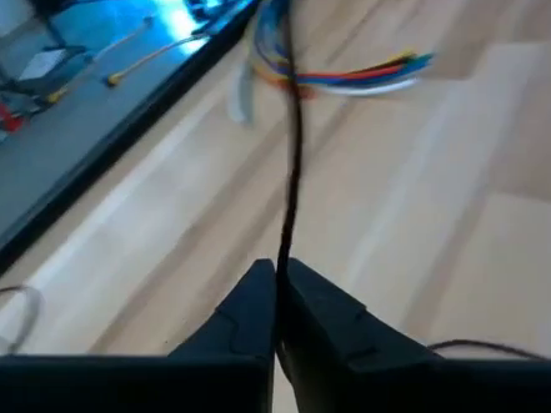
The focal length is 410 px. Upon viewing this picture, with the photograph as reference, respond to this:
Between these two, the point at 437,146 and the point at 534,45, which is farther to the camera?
the point at 534,45

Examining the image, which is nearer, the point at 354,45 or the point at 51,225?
the point at 51,225

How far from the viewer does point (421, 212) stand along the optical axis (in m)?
0.260

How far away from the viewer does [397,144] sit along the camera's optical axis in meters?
0.307

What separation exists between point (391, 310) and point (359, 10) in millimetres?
368

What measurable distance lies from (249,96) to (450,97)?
0.600 ft

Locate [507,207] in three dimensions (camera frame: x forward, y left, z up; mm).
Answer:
(247, -132, -1)

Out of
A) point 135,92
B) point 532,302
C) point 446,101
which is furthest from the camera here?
point 135,92

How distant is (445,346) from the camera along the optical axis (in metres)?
0.204

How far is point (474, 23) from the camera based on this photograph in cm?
38.4

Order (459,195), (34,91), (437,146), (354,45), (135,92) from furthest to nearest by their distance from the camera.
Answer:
(34,91), (135,92), (354,45), (437,146), (459,195)

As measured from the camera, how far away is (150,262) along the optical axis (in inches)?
11.51

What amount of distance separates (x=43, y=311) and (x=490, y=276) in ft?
0.974

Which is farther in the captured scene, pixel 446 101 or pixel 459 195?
pixel 446 101

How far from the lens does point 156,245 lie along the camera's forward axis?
0.303 meters

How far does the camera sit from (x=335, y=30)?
0.449 m

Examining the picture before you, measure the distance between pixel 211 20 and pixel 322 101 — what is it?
2.900 metres

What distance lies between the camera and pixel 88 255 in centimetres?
31.6

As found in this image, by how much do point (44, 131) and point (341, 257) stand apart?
9.138 feet

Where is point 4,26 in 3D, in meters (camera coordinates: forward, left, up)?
(3.363, 2.427, 1.617)

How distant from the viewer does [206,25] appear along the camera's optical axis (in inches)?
114.34

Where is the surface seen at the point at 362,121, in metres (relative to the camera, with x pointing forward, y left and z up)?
(0.334, -0.069, 0.068)

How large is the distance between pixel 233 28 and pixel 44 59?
10.847 feet
